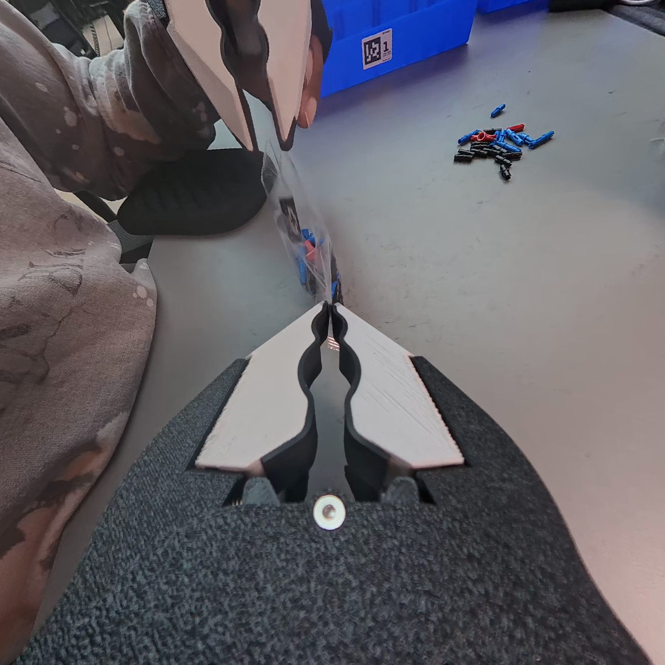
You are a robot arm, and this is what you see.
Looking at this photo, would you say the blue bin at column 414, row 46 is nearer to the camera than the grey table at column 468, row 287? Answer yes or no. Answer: no
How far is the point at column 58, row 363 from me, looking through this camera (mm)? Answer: about 173 mm
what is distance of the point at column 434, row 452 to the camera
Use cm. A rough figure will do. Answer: about 7 cm
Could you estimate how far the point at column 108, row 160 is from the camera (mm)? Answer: about 321 mm
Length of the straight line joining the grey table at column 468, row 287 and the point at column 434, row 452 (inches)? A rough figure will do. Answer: about 6 in
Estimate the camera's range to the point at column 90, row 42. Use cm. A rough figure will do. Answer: about 327 cm
